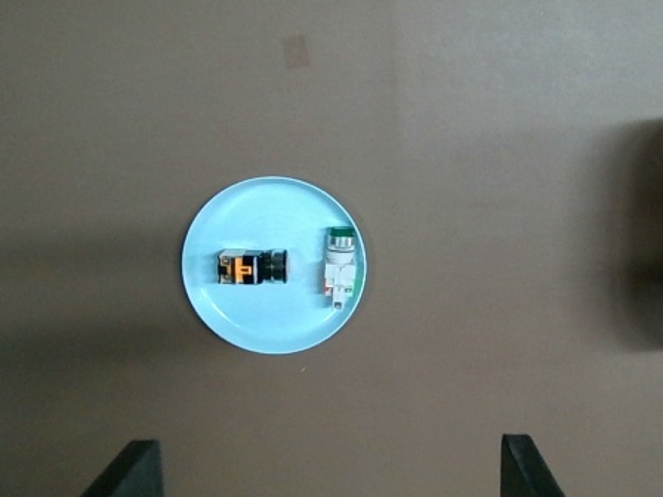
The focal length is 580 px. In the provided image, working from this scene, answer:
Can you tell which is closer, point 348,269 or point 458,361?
point 348,269

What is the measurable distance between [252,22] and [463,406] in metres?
0.461

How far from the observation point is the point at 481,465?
64.9 cm

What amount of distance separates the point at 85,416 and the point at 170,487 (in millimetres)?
123

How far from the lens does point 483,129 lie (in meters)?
0.573

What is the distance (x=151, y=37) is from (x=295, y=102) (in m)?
0.150

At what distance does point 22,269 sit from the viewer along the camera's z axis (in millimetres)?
605

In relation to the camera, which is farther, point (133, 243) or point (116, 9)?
point (133, 243)

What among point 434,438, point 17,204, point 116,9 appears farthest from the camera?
point 434,438

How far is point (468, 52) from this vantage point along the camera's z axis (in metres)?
0.557

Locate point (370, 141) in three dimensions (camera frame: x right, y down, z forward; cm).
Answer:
(4.0, -10.9, 57.7)

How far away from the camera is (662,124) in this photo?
0.570 meters

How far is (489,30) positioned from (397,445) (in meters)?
0.455

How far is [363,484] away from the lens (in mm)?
655

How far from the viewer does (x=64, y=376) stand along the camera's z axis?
0.629 meters

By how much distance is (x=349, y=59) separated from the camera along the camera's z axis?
22.05 inches

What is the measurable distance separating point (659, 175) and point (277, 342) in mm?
441

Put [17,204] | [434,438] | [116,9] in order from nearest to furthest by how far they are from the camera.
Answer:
[116,9] → [17,204] → [434,438]

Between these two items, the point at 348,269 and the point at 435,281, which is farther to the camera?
the point at 435,281

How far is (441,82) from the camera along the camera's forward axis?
564 mm

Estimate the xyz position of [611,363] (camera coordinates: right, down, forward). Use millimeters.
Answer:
(315, 129, 624)

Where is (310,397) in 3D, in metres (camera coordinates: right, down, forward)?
(-0.022, 0.162, 0.633)

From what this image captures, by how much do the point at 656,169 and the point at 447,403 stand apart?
0.338 m
